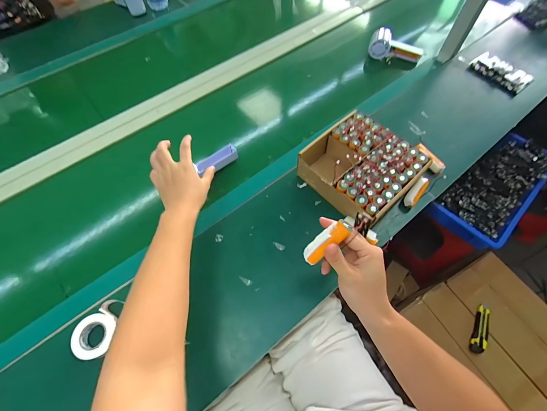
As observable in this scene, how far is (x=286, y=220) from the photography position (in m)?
0.555

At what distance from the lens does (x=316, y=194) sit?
1.909 ft

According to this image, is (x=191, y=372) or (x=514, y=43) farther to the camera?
(x=514, y=43)

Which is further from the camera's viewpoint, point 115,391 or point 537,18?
point 537,18

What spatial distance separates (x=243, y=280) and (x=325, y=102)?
2.470ft

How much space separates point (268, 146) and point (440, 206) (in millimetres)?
559

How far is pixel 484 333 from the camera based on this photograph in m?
0.821

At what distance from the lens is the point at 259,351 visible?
44.6cm

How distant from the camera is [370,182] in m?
0.495

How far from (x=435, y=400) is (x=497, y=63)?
942mm

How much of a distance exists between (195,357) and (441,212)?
30.87 inches

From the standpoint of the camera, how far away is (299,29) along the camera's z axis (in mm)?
975

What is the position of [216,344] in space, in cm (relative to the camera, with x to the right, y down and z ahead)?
(-9.5, 22.9, 44.7)

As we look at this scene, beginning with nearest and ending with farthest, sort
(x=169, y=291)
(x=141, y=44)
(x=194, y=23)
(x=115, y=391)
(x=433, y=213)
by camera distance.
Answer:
1. (x=115, y=391)
2. (x=169, y=291)
3. (x=433, y=213)
4. (x=141, y=44)
5. (x=194, y=23)

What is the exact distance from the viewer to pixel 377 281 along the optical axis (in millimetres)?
342

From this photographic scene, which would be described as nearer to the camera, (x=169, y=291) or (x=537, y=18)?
(x=169, y=291)

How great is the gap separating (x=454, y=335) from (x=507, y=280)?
0.306 meters

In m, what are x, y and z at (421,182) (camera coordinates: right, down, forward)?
(0.309, -0.047, 0.563)

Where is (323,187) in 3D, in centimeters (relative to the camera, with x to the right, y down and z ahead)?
(9.9, -3.6, 53.7)

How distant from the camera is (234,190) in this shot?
60.4 centimetres

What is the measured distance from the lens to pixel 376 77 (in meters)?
0.871

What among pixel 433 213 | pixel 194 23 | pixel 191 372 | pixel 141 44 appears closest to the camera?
pixel 191 372

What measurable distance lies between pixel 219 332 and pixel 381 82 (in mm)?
863
